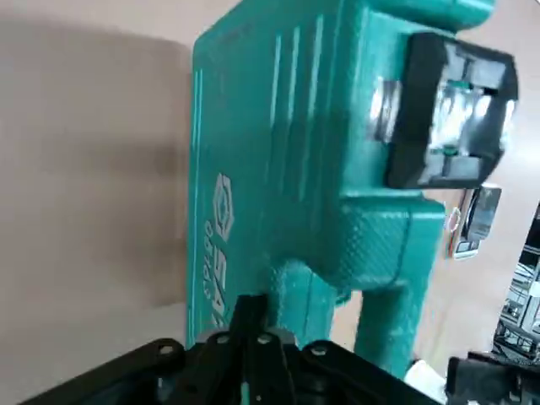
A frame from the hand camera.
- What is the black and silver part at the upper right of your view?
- A latch
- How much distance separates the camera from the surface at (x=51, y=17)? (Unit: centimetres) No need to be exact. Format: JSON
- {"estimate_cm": 25}
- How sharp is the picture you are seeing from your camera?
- It is somewhat soft and blurry, especially on the case's surface.
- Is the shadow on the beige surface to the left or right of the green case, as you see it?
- Left
